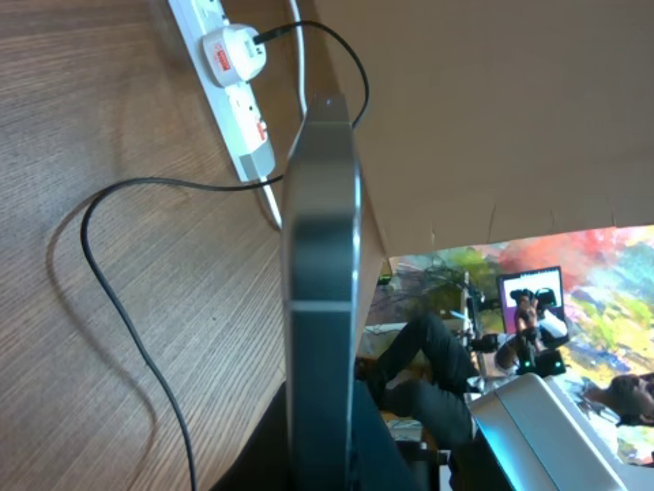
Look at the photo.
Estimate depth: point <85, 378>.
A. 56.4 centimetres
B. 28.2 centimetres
B.

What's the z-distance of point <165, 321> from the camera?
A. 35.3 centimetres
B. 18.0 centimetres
A.

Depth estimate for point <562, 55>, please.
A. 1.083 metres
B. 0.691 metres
B.

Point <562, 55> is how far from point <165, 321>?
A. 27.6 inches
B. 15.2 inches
A.

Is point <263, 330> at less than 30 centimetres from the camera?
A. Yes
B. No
B.

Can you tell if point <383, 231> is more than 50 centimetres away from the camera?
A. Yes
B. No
A.

